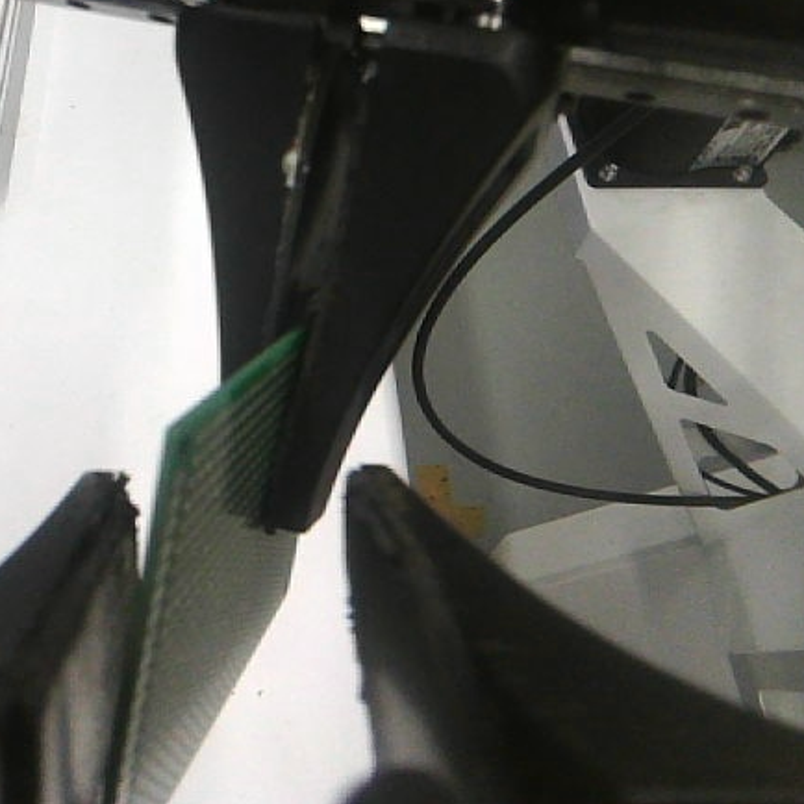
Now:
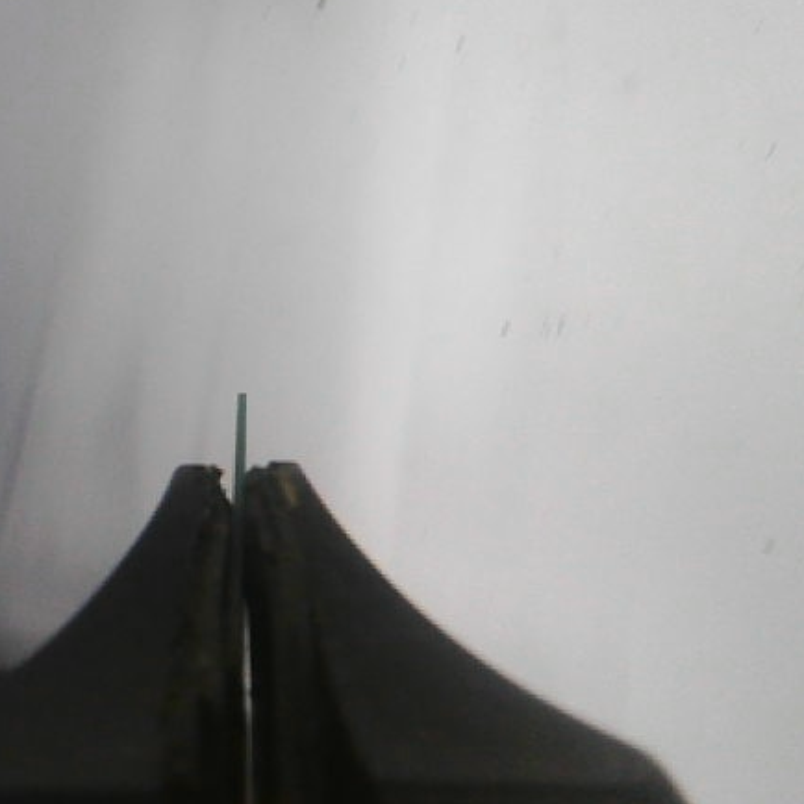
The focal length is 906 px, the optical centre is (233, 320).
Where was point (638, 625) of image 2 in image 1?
out of view
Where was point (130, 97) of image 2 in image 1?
out of view
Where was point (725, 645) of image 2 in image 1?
out of view
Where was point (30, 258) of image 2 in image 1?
out of view
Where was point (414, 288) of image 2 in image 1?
out of view
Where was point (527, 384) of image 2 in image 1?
out of view
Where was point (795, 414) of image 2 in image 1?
out of view
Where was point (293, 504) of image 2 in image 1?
on the gripper
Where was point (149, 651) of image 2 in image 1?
on the gripper
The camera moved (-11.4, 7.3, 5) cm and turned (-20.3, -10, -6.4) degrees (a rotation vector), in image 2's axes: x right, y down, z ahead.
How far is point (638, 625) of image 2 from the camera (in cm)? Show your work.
In image 1: out of view, so can't triangulate
Depth ≈ 26.7 cm
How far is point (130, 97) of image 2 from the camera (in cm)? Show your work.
In image 1: out of view, so can't triangulate
Depth ≈ 30.4 cm
